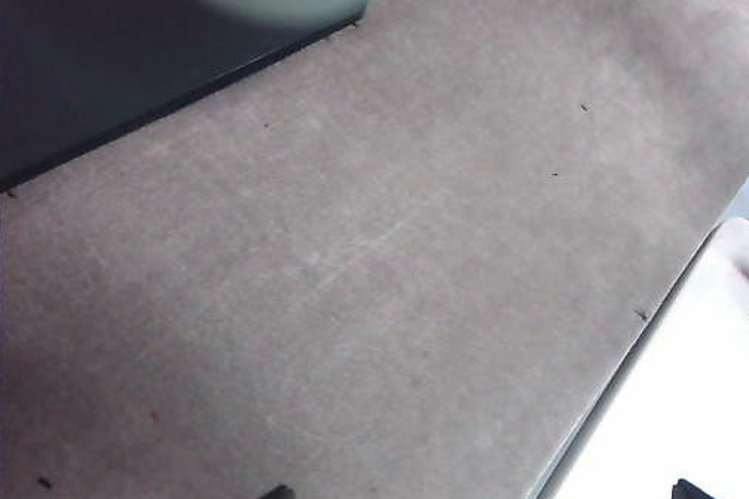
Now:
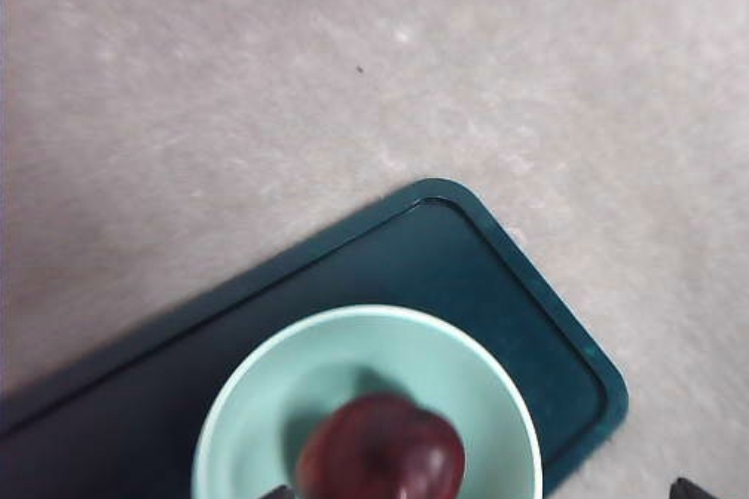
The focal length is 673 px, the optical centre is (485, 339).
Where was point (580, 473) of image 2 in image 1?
[331, 40]
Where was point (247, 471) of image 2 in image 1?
out of view
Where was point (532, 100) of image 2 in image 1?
out of view
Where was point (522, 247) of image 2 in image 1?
out of view
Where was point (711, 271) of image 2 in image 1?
out of view
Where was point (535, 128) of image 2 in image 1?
out of view
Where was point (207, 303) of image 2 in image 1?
out of view
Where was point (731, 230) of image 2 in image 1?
out of view
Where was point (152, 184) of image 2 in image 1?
out of view
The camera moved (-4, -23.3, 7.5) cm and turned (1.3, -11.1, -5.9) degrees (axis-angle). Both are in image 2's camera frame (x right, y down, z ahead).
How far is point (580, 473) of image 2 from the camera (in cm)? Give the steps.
Same point in image 1: (331, 40)
Lens distortion: small
With the camera's turn undone = (331, 40) rotated by (-1.3, 11.1, 5.9) degrees = (494, 57)
Shift in y = 57 - 473 = -416 px
Pixels from centre = 57 - 339 = -282 px
Depth = (focal length * move down - pixels from centre * move ahead) / shift = (673 * (-23.3) - (-282) * 7.5) / (-416) = (-15680.9 - (-2115)) / (-416) = -13565.9 / (-416) = 32.6 cm
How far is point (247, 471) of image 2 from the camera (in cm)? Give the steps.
Same point in image 1: out of view, so can't triangulate
Depth ~ 25.9 cm
